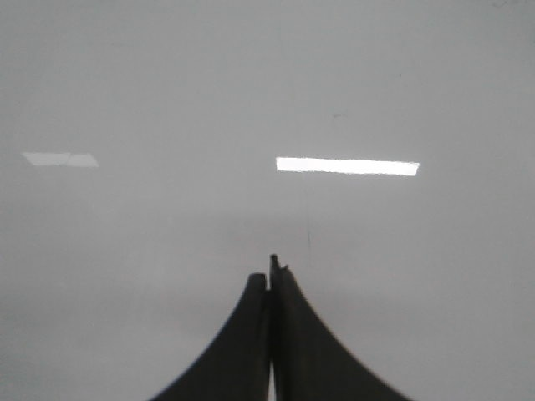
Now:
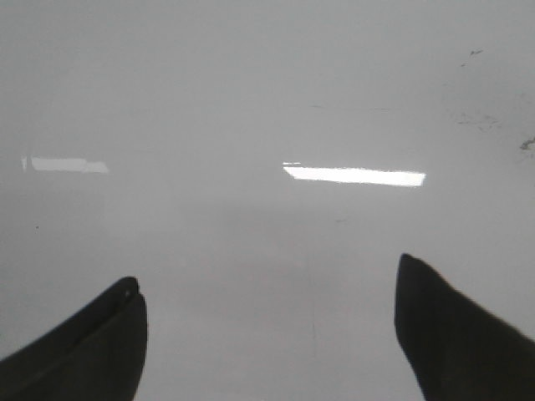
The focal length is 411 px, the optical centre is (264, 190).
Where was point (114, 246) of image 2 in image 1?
[82, 152]
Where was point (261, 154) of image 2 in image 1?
[247, 43]
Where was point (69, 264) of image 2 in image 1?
[32, 174]
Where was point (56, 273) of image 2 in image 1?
[17, 185]
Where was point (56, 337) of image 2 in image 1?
on the gripper
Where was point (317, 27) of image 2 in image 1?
out of view
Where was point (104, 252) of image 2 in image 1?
[71, 160]
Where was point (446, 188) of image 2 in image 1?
[457, 72]
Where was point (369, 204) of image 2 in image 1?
[369, 94]
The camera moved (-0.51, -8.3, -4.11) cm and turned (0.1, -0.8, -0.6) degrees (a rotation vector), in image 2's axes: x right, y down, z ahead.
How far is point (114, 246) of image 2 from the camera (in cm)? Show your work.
Match in image 1: (82, 152)
Lens distortion: small
Without the rotation = (82, 152) rotated by (-0.1, 0.8, 0.6) degrees = (89, 151)
Shift in y = 151 - 246 = -95 px
Pixels from centre = 151 - 190 = -39 px
Depth = (focal length * move down - pixels from centre * move ahead) / shift = (411 * (-8.3) - (-39) * (-4.11)) / (-95) = (-3411.3 - 160.29) / (-95) = -3571.59 / (-95) = 37.6 cm
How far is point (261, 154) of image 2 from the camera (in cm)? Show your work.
Match in image 1: (247, 43)
Lens distortion: small
Without the rotation = (247, 43) rotated by (-0.1, 0.8, 0.6) degrees = (254, 44)
Shift in y = 44 - 154 = -110 px
Pixels from centre = 44 - 190 = -146 px
Depth = (focal length * move down - pixels from centre * move ahead) / shift = (411 * (-8.3) - (-146) * (-4.11)) / (-110) = (-3411.3 - 600.06) / (-110) = -4011.36 / (-110) = 36.5 cm
